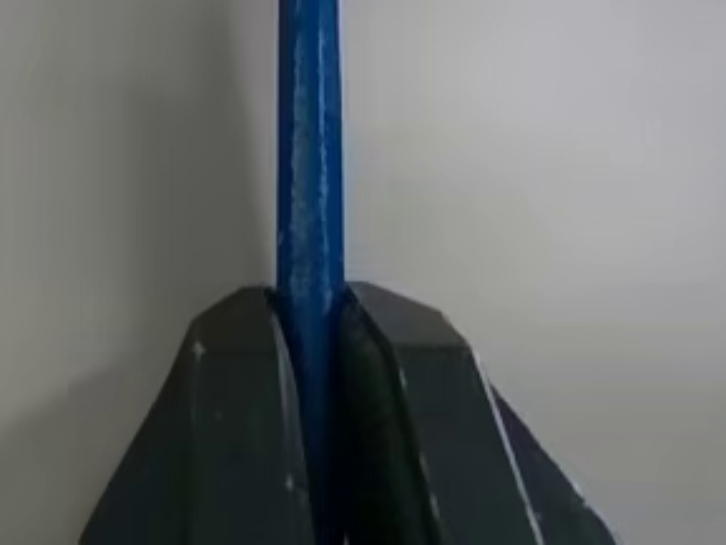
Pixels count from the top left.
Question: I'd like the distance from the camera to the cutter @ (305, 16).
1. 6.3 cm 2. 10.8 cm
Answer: 2.

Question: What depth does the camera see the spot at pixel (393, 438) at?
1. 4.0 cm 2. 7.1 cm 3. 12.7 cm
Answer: 2.

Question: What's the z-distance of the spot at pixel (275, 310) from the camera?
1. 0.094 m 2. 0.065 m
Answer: 1.

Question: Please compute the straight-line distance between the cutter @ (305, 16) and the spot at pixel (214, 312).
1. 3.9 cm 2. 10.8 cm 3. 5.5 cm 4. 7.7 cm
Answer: 1.

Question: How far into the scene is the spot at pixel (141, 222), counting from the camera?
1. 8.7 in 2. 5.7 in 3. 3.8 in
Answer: 3.

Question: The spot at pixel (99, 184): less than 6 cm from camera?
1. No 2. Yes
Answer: 1.

